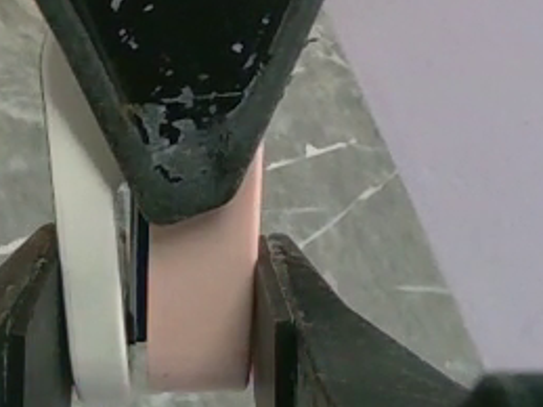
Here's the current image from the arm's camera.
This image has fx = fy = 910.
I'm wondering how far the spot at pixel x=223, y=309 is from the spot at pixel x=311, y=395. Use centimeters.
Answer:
Roughly 5.1 centimeters in a straight line.
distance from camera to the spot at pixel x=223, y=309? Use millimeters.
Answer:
I'd estimate 134 millimeters.
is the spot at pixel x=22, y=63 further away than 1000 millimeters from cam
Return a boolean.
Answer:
false
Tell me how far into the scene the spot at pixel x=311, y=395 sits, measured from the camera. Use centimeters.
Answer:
8.3 centimeters or so.
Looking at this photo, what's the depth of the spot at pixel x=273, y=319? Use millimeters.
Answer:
Depth: 113 millimeters.
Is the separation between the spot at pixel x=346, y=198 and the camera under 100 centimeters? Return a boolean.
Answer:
true
